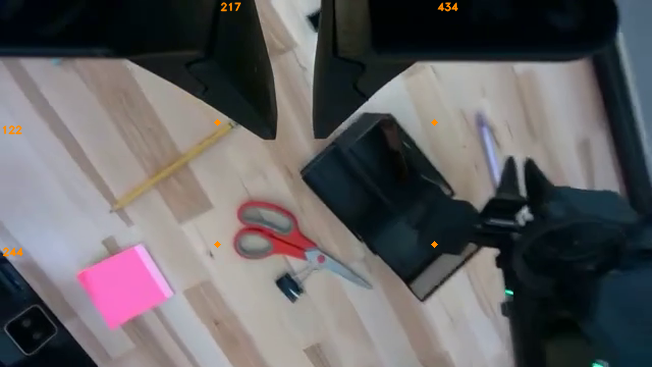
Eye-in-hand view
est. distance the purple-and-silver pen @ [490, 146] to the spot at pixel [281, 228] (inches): 11
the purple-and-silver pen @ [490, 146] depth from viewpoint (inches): 16
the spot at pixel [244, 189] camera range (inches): 15
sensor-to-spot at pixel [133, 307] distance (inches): 15
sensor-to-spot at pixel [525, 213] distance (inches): 11
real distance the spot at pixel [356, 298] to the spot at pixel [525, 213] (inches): 9
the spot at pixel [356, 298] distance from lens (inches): 17
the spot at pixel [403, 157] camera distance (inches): 14
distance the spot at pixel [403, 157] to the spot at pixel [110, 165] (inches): 13
